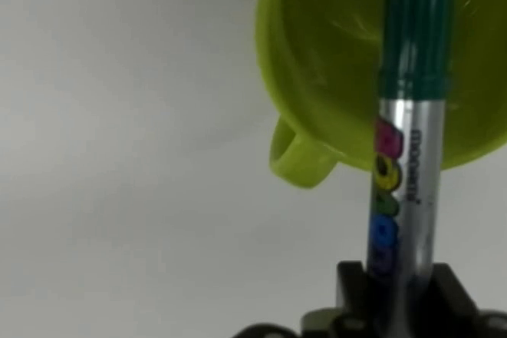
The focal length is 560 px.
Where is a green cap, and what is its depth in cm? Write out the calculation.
Position in the image: (413, 77)
Edge pixels: (384, 25), (450, 29)
Size in the image = √((450 − 384)² + (29 − 25)²) = 66 px
Real size ≈ 1.6 cm
Distance = focal length × real size / size in the image = 560 × 1.6 / 66 = 13.6 cm
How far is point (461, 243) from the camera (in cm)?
32.8
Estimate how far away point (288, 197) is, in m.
0.310
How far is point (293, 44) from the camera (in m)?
0.183
